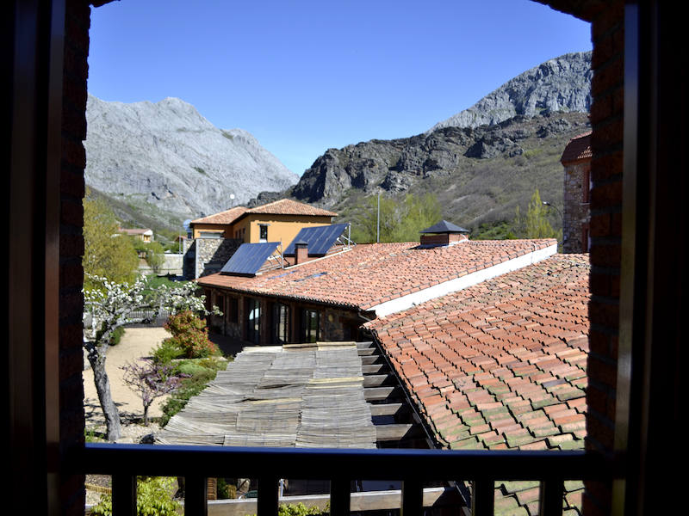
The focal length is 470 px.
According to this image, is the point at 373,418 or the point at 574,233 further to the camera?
the point at 574,233

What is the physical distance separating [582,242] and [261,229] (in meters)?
17.9

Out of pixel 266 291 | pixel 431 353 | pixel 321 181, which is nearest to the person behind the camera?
pixel 431 353

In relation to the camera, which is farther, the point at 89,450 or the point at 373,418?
the point at 373,418

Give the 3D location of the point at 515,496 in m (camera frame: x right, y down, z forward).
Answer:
(1.10, 1.54, 3.03)

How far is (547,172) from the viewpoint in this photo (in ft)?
148

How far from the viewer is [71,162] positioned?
4.66 feet

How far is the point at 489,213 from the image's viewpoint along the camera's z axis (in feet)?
133

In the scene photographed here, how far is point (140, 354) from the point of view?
16982 mm

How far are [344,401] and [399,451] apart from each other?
4.00m

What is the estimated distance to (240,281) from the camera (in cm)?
1899

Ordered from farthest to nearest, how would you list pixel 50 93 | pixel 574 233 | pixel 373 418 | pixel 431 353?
pixel 574 233 > pixel 373 418 > pixel 431 353 > pixel 50 93

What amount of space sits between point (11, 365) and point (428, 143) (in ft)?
223

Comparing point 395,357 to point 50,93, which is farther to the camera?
point 395,357

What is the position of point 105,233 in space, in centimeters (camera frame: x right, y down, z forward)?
(-1002, -103, 2003)

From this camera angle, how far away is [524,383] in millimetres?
5051

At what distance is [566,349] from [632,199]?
5107 mm

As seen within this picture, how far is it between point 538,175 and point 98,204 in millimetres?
39014

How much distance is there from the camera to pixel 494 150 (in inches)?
2355

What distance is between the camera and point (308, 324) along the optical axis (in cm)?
1422

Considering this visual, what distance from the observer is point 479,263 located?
11579 mm

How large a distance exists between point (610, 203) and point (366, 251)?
16474mm

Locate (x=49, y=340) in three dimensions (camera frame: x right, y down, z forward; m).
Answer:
(-0.77, 0.22, 1.25)
